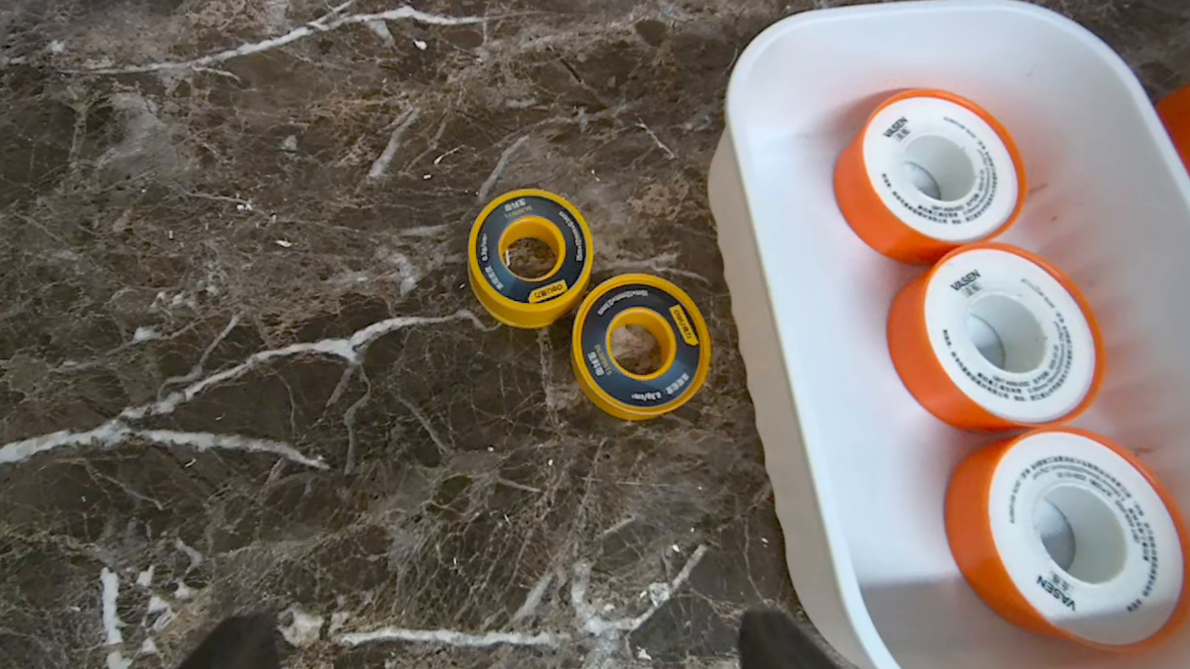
1. Let's figure out how wide the orange sealing tape spool at (927, 169) is. (Unit: cm)
Probably around 7.9 cm.
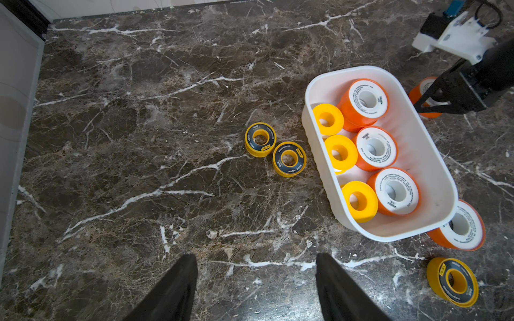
2. Let's figure out how wide the yellow tape spool at (259, 149) is. (Unit: cm)
Probably around 5.3 cm.
